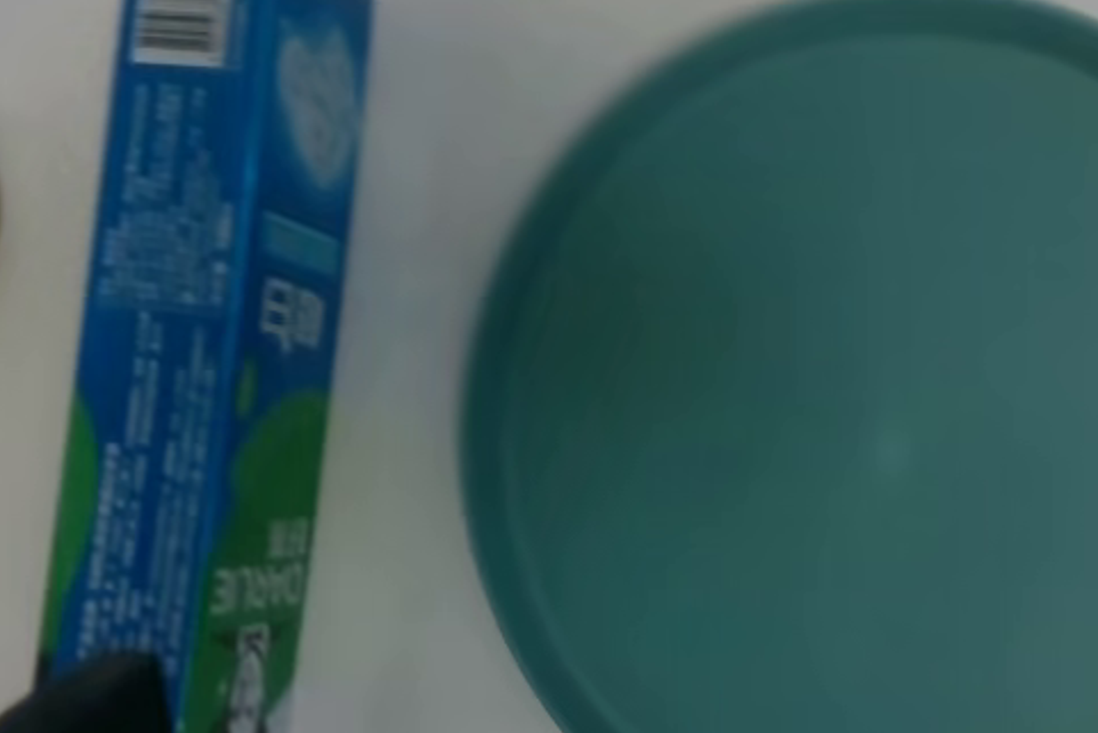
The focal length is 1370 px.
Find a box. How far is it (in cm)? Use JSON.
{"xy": [199, 352], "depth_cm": 34.3}
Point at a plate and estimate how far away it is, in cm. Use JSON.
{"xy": [895, 455], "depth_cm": 35.6}
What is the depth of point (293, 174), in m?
0.363
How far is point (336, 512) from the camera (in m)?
0.393
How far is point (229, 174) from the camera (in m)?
0.345
